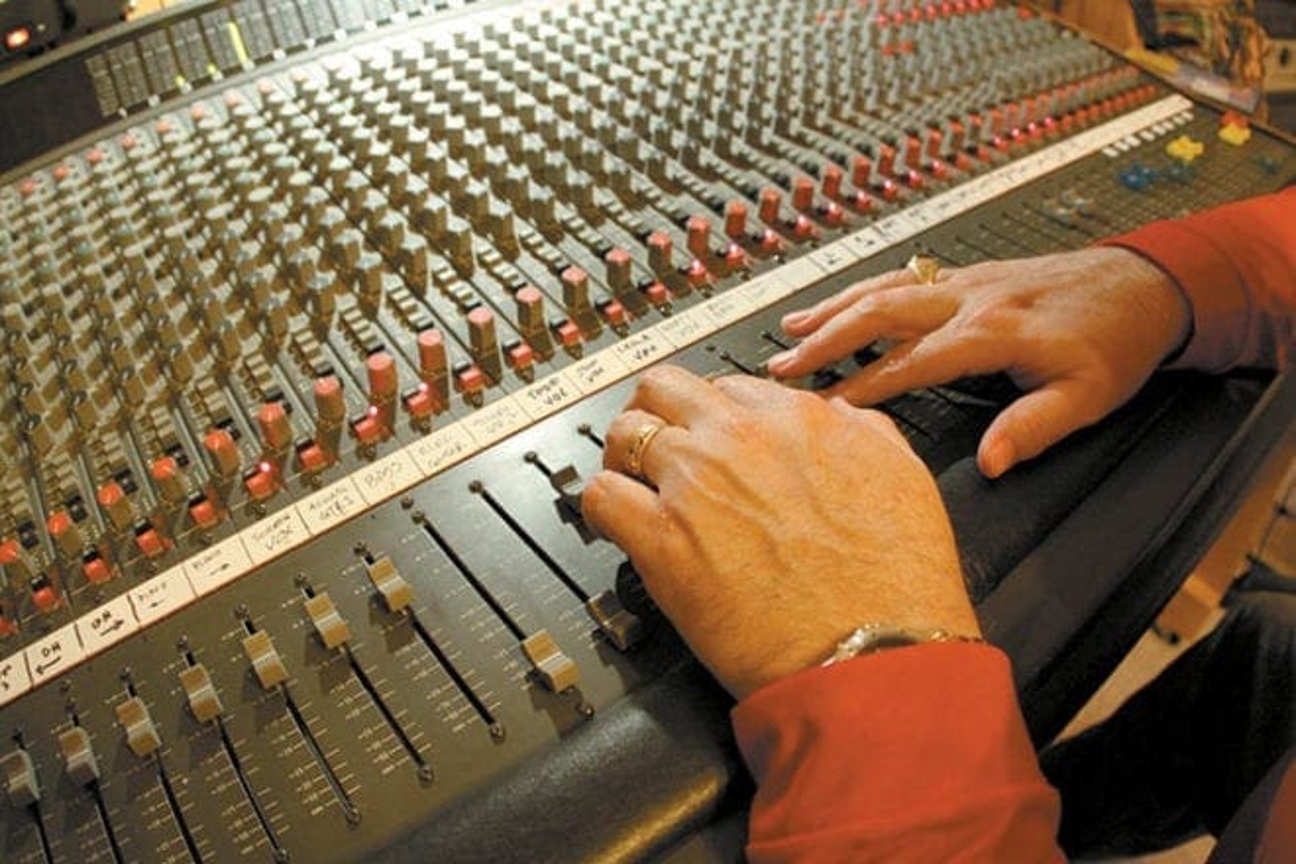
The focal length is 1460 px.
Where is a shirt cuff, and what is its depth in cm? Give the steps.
Pixel: (894, 753)
Edges: (745, 756), (1031, 749)
Apparent span = √((1031 - 745)² + (756 - 749)²) = 286 px
Actual span ≈ 10.2 cm
Depth = focal length × actual span / apparent span = 1460 × 10.2 / 286 = 52.1 cm
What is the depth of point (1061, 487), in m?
0.649
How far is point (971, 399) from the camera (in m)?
0.703
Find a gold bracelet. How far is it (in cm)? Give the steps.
Pixel: (890, 641)
Edges: (819, 664), (980, 637)
Apparent span = √((980 - 819)² + (664 - 637)²) = 163 px
Actual span ≈ 6.1 cm
Depth = focal length × actual span / apparent span = 1460 × 6.1 / 163 = 54.6 cm
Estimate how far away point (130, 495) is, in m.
0.639
